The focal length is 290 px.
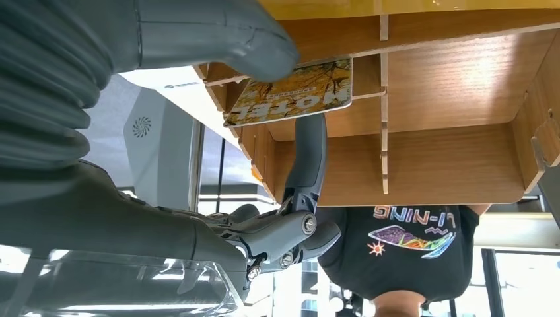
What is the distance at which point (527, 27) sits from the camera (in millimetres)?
113

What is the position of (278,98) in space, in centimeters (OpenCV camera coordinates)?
(0.0, -2.8, 12.6)

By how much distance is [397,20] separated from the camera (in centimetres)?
13.1

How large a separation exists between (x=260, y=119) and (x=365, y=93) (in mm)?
64

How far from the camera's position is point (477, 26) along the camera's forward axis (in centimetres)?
11.9

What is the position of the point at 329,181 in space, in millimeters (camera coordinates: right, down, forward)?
(42, 16, 238)

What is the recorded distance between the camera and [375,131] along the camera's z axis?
0.235m

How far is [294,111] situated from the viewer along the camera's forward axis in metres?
0.114

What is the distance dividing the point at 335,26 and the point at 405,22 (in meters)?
0.033

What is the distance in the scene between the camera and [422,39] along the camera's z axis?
12.5cm

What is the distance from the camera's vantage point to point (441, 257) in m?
0.730

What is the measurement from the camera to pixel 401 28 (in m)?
0.129

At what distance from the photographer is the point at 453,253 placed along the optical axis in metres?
0.734

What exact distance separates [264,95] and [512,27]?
0.106 m

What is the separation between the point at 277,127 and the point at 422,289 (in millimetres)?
706

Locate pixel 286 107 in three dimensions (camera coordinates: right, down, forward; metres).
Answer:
(0.003, -0.022, 0.117)
